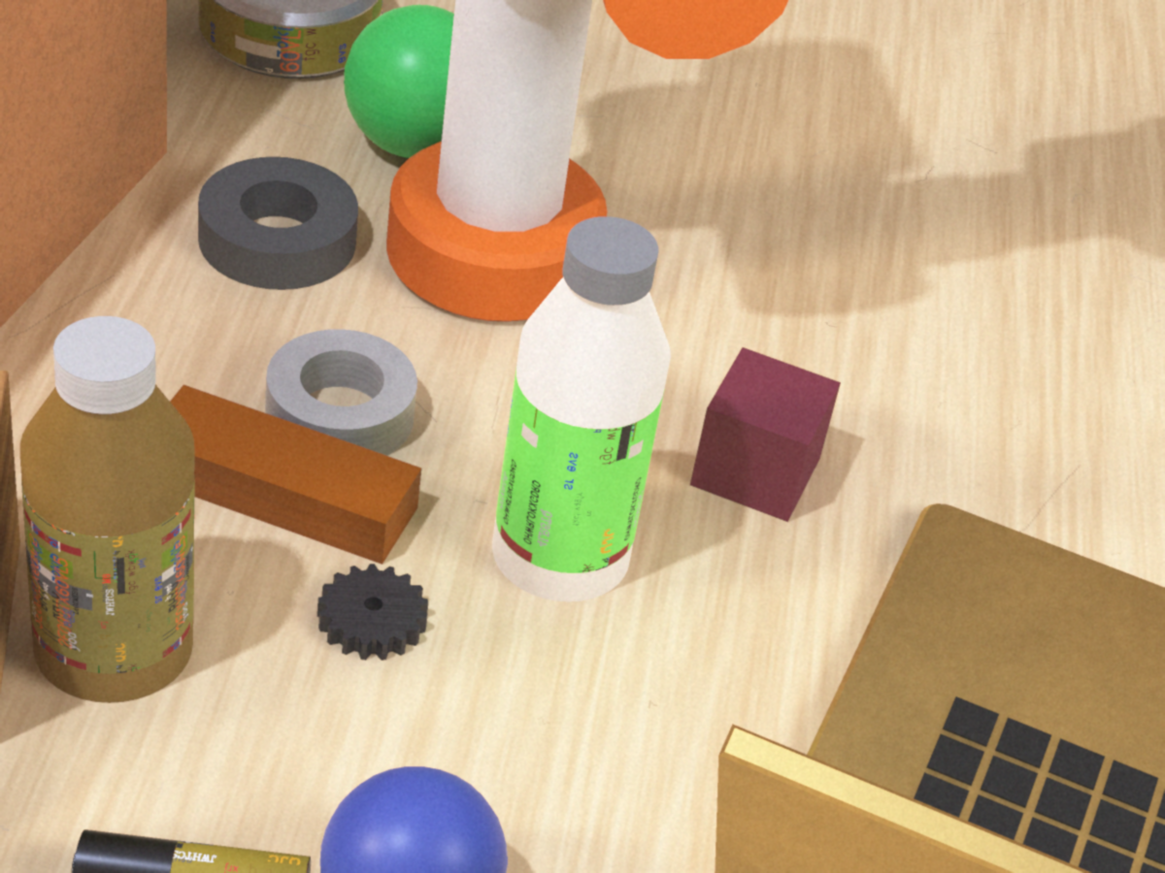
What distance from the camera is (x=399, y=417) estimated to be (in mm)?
825

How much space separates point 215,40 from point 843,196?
0.30 metres

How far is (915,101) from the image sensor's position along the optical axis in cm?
106.0

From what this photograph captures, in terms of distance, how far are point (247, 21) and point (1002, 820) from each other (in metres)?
0.50

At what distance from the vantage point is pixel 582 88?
103.2 centimetres

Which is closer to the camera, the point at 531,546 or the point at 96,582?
the point at 96,582

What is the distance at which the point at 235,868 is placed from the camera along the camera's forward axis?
2.179 feet

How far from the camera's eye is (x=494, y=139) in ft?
2.81

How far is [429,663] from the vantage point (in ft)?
2.50

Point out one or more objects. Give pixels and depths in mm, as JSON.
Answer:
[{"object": "block", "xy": [764, 434], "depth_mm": 812}]

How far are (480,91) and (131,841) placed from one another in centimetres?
32.7

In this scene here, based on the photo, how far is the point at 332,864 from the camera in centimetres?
64.8

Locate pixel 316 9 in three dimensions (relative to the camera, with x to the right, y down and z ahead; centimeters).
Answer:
(-12.0, -19.3, 98.9)

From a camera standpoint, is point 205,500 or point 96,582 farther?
point 205,500

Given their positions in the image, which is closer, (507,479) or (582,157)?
(507,479)

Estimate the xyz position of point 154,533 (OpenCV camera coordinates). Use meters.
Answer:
(-0.133, 0.030, 0.685)

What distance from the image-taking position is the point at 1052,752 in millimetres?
751

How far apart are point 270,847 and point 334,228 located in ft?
0.97
